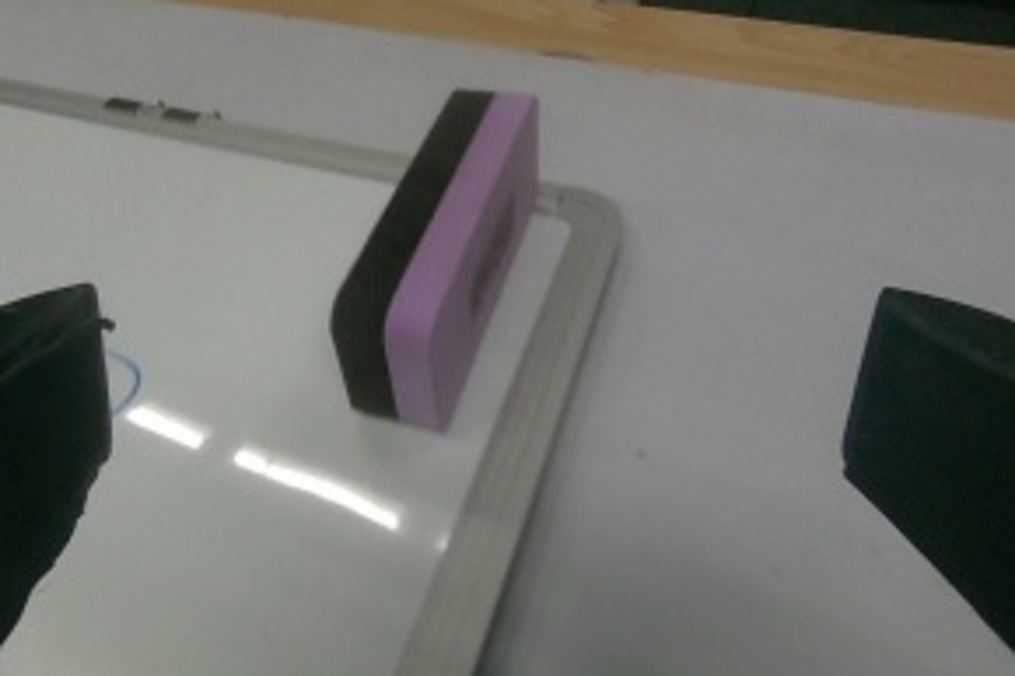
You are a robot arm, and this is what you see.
Input: Need depth of the eraser from the camera.
Output: ~20.6 centimetres
Input: How long is the eraser please?
Output: ~11.3 centimetres
